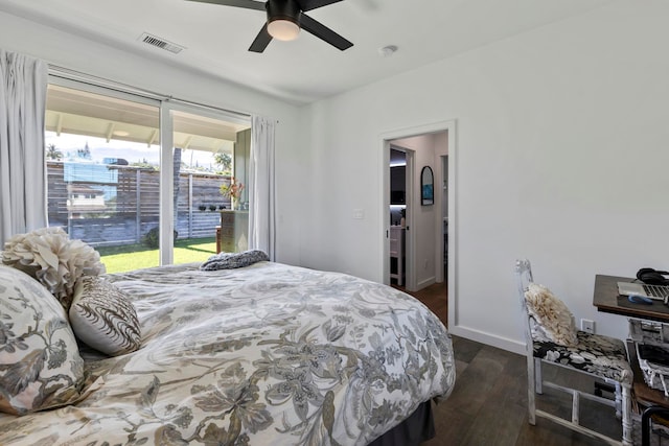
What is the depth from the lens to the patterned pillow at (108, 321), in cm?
97.9
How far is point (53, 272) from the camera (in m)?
1.071
